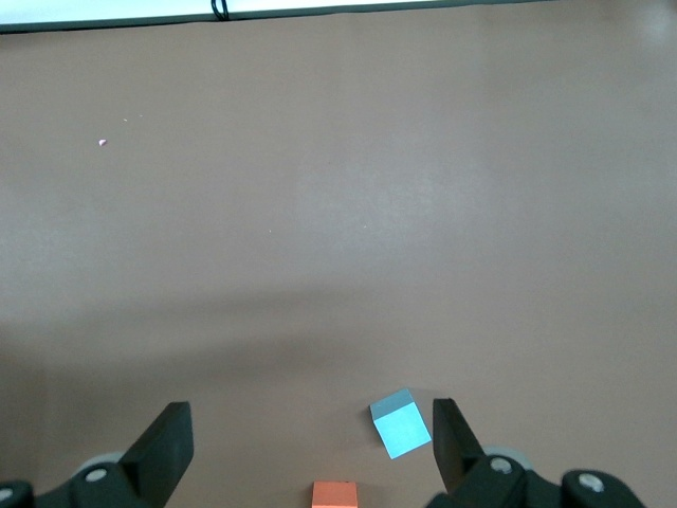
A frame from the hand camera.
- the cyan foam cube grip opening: 61 millimeters
